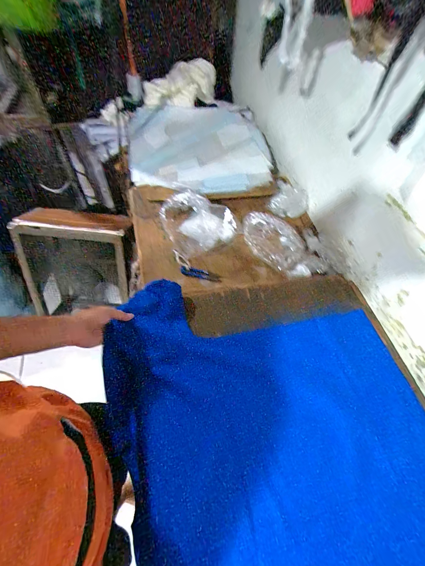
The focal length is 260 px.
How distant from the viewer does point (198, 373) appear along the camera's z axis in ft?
2.027

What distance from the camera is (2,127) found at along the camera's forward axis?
4.067 ft

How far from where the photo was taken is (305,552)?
1.531 feet

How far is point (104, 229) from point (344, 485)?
111.6cm

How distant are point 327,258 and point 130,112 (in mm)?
983

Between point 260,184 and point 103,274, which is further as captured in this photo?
point 103,274

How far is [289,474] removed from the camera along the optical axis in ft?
1.804

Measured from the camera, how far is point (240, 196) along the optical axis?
0.945 m

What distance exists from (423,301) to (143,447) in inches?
27.57

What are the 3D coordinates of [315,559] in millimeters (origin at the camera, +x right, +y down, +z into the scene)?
(179, 483, 457)

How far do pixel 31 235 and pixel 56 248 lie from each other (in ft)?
0.342

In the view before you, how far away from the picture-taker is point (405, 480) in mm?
540

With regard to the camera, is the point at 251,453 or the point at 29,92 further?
the point at 29,92

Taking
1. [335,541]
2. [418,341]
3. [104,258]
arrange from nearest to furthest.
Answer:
[335,541] → [418,341] → [104,258]

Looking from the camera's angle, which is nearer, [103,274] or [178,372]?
[178,372]

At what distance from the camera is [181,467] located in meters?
0.564

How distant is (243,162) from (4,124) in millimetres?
1151

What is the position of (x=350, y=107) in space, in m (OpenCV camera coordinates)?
(0.392, -0.500, 0.746)

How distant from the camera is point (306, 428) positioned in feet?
1.943

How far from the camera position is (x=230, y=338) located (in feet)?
2.081

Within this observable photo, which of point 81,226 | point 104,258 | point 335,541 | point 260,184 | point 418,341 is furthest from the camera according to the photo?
point 104,258

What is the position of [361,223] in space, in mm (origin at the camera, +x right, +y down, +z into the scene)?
(421, -168, 741)

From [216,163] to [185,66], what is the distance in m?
0.522
